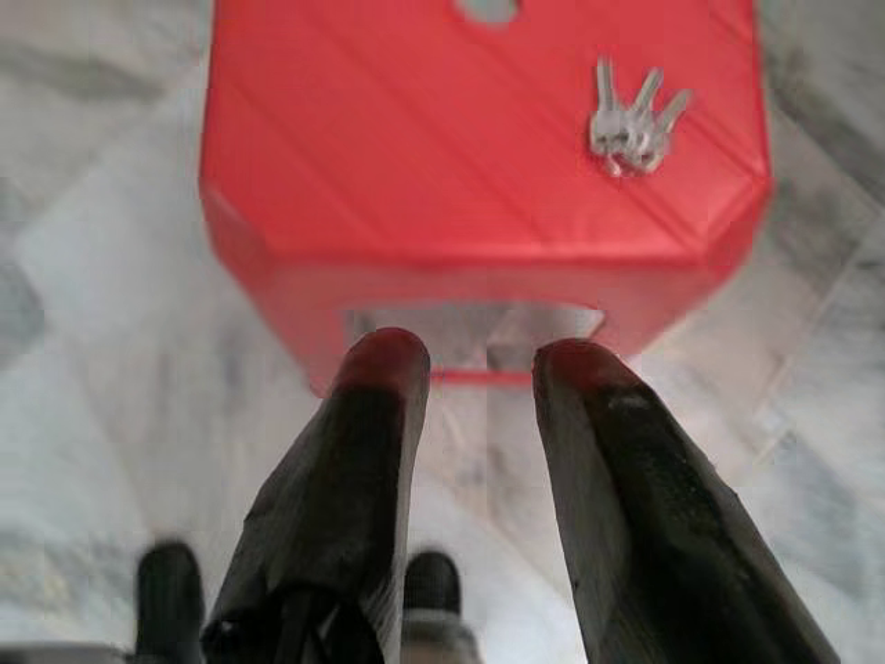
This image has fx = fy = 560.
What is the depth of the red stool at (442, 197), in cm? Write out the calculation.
True size ≈ 26.1 cm
Opposite edges: (201, 197), (766, 197)
Size in pixels = 766 − 201 = 565 px
Depth = focal length × true size / size in pixels = 560 × 26.1 / 565 = 25.9 cm
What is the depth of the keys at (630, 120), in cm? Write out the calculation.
True size ≈ 3.8 cm
Opposite edges: (593, 113), (673, 129)
Size in pixels = √((673 − 593)² + (129 − 113)²) = 82 px
Depth = focal length × true size / size in pixels = 560 × 3.8 / 82 = 26.0 cm
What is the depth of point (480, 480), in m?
0.65
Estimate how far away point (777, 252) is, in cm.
71.5
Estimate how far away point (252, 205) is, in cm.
25.2
